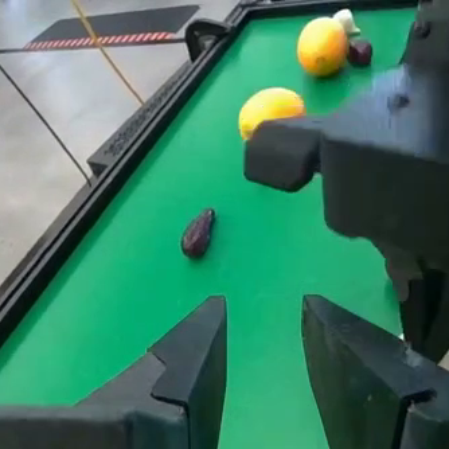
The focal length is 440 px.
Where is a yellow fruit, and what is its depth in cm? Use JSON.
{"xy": [276, 102], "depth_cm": 43.8}
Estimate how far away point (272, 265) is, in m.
0.364
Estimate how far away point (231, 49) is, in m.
0.649
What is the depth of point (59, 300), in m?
0.401
